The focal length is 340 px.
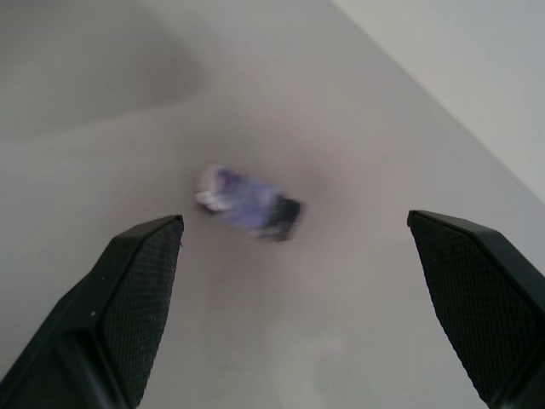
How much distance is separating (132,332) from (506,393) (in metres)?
0.073

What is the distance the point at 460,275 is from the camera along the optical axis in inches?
3.00

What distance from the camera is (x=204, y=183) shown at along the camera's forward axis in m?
0.145

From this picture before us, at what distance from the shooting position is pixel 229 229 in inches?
5.45

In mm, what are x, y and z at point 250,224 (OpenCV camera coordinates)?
(-8, 9, 143)

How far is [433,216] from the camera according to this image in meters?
0.088

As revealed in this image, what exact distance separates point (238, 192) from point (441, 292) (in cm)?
9.0

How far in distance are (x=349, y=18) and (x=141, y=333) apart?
25.5 centimetres

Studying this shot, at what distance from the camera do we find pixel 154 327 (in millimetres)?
78

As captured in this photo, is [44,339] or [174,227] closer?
[44,339]

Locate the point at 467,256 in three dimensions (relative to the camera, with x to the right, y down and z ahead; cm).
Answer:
(4.4, 1.2, 7.3)

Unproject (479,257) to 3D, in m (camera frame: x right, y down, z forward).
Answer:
(0.044, 0.011, 0.069)

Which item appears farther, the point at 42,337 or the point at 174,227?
the point at 174,227

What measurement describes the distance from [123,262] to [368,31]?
0.250 m

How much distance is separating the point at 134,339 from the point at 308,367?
0.232 ft

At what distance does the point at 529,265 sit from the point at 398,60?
0.220 m

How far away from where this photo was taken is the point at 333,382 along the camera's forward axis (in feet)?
0.386

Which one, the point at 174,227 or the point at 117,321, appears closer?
the point at 117,321

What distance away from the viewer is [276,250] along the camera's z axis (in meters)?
0.138

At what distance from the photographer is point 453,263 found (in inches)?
3.10

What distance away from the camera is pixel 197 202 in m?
0.140
